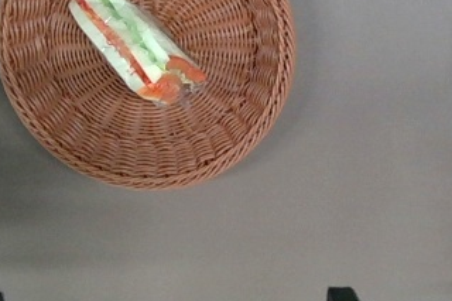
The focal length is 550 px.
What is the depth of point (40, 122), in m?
0.557
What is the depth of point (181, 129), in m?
0.601
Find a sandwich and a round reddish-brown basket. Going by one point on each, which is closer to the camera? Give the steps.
Sandwich: pixel (137, 40), depth ≈ 48.4 cm
Round reddish-brown basket: pixel (240, 48), depth ≈ 57.9 cm
Depths: 48.4 < 57.9
Closer: sandwich
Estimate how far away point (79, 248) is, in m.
0.654
